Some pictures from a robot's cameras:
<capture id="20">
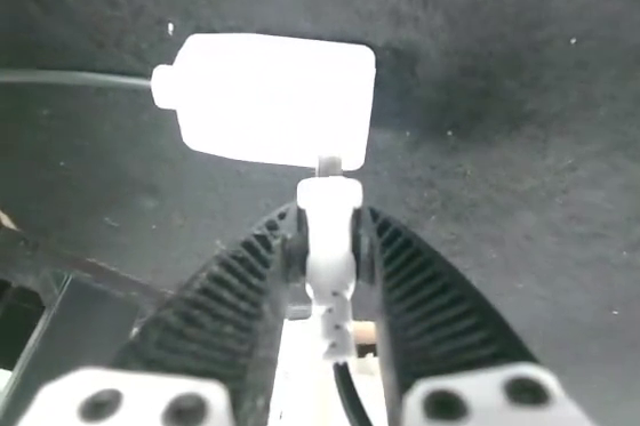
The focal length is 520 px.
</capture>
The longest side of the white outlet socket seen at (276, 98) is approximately 0.06 m.
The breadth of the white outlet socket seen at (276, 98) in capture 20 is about 0.03 m.
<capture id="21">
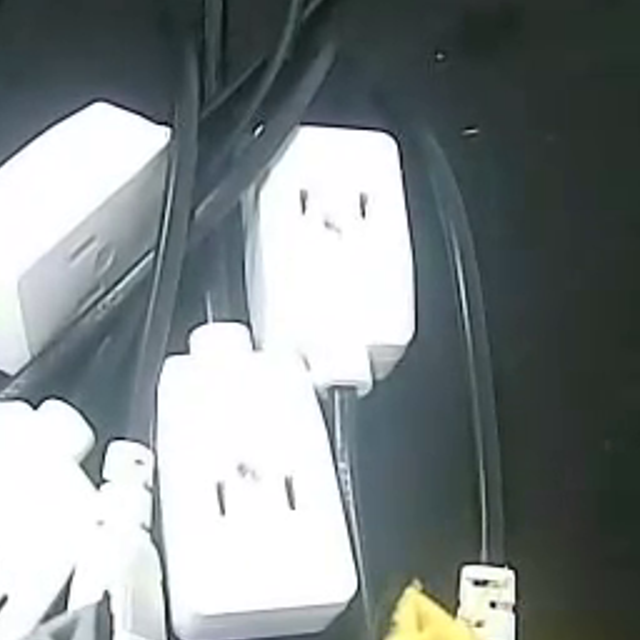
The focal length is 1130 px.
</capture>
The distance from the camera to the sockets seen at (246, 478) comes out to 0.19 m.
